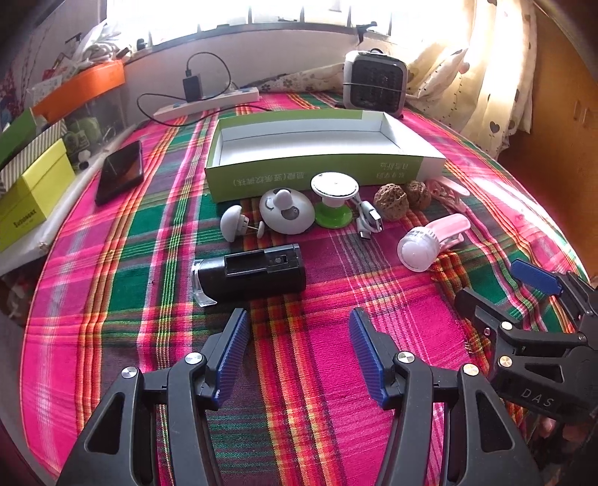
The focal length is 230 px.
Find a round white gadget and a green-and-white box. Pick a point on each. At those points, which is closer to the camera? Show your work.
Round white gadget: pixel (285, 209), depth: about 15.8 cm
Green-and-white box: pixel (258, 152), depth: about 25.1 cm
Depths: 15.8 < 25.1
Closer: round white gadget
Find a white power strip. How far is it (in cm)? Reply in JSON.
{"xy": [247, 95], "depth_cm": 42.2}
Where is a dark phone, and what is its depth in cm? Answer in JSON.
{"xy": [121, 174], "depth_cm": 22.9}
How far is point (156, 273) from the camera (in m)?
0.15
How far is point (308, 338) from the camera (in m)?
0.12
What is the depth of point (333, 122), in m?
0.29
